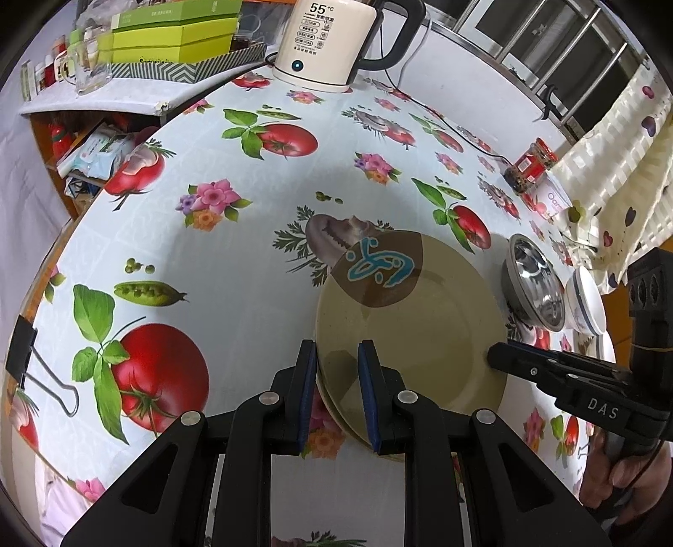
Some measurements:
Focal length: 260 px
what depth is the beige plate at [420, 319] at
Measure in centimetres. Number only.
16.1
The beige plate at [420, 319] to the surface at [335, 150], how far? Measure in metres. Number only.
0.204
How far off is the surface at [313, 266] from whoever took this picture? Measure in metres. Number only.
0.187
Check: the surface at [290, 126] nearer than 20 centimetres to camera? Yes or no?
no
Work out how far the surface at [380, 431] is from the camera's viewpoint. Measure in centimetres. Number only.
6.6
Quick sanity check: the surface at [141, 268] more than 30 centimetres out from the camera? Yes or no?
no
